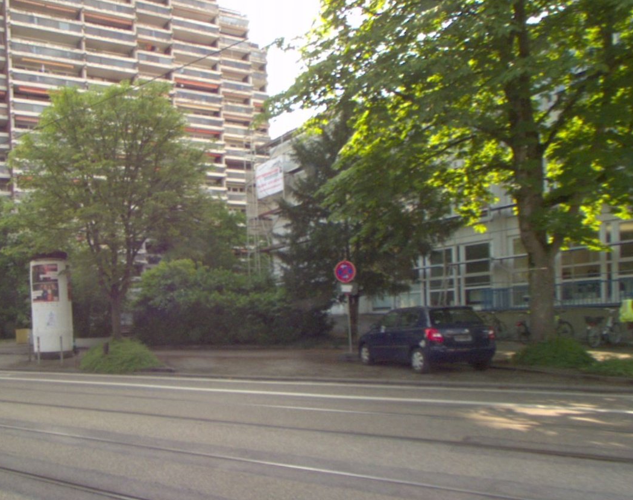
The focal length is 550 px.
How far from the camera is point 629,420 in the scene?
891 centimetres

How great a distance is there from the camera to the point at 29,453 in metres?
5.74

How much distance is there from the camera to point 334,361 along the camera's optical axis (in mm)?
19027

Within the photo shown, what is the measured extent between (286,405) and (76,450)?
18.5ft

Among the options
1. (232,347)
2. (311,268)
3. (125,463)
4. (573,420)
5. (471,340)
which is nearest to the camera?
(125,463)

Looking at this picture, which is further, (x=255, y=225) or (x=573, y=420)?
(x=255, y=225)

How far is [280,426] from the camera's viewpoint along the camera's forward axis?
8.63 m

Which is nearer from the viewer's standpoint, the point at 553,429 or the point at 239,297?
the point at 553,429

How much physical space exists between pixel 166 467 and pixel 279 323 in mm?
14682

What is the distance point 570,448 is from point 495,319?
16476 mm

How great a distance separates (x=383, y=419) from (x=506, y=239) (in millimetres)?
17181

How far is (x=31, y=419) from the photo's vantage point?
7853 mm

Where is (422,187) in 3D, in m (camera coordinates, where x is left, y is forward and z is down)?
(-2.53, 16.35, -1.55)

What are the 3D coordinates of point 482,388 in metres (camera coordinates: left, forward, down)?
(-3.16, 12.16, 2.86)

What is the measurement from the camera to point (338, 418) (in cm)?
914

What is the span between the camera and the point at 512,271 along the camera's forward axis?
966 inches

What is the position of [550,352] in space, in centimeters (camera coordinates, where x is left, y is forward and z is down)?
(-477, 1347, 230)

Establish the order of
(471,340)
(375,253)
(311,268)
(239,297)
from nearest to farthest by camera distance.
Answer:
(471,340)
(375,253)
(311,268)
(239,297)

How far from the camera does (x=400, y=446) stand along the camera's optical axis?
7157 mm

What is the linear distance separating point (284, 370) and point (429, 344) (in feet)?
20.1

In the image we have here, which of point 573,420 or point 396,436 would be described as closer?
point 396,436

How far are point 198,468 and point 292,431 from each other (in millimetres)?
2397

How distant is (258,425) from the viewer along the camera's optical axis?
8.69 meters
